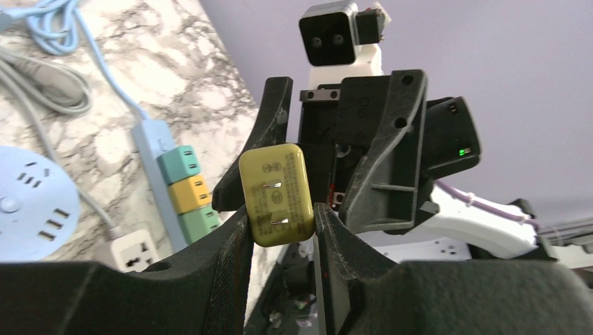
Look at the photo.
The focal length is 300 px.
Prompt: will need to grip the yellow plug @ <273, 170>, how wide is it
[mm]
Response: Close to 26mm.

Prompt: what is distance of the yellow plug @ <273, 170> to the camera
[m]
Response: It's 0.121m away.

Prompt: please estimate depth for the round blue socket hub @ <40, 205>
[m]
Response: 0.275m or so.

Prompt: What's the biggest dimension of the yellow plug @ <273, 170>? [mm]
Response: Looks like 40mm.

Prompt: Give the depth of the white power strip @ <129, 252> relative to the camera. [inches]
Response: The depth is 13.0in.

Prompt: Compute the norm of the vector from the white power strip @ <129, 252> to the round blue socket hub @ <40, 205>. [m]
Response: Somewhere around 0.095m.

